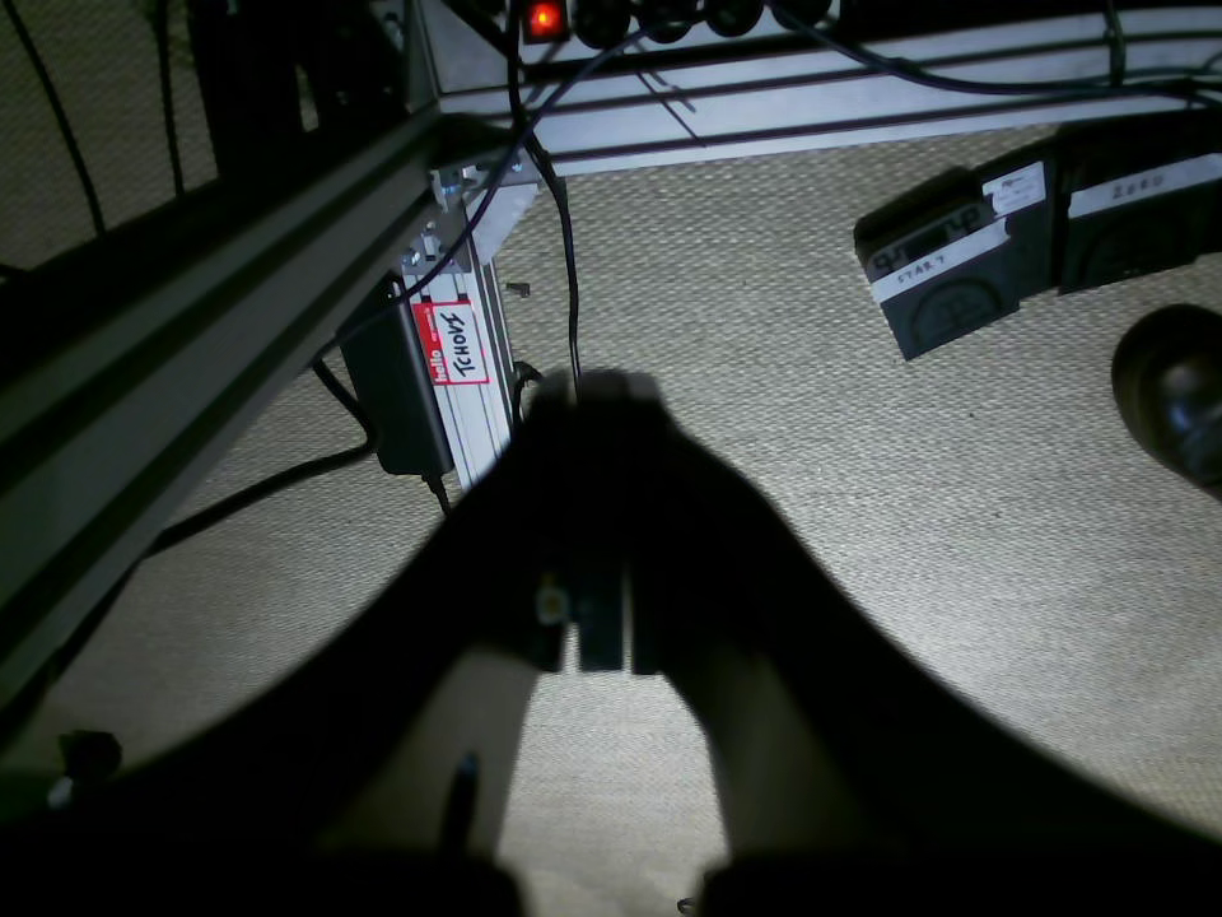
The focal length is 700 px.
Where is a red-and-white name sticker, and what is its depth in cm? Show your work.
Location: (446, 320)
Endpoints: (443, 303), (460, 384)
Apparent span = √((460 - 443)² + (384 - 303)²) = 83 px
True span ≈ 6.7 cm
Depth = focal length · true span / apparent span = 700 · 6.7 / 83 = 56.5 cm
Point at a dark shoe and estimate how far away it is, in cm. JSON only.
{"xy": [1199, 386], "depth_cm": 54.6}
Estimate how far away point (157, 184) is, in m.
0.58
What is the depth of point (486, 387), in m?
0.58
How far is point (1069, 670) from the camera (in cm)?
81.6
